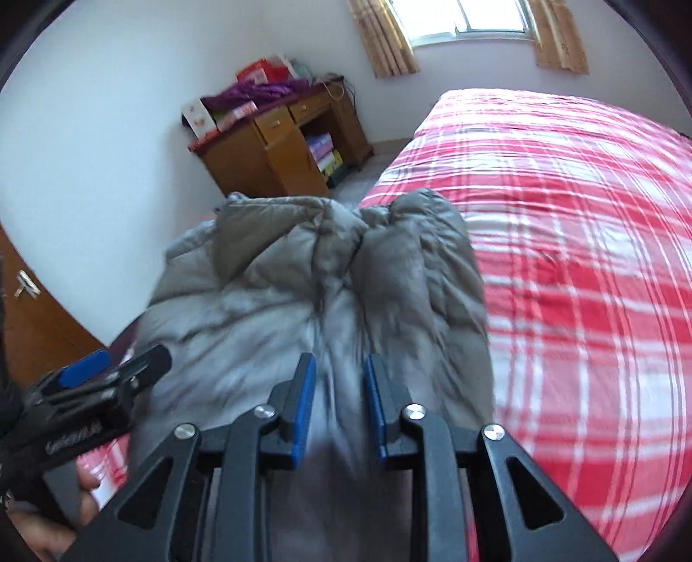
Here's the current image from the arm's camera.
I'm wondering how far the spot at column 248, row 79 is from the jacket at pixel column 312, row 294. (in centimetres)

190.5 centimetres

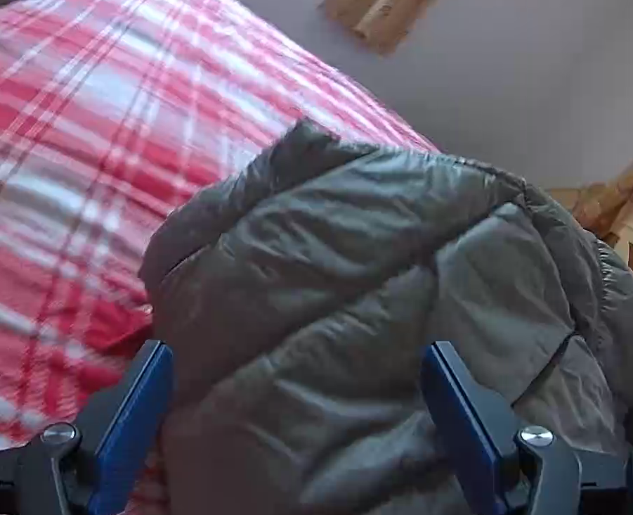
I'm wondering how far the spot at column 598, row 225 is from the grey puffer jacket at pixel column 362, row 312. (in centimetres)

191.6 centimetres

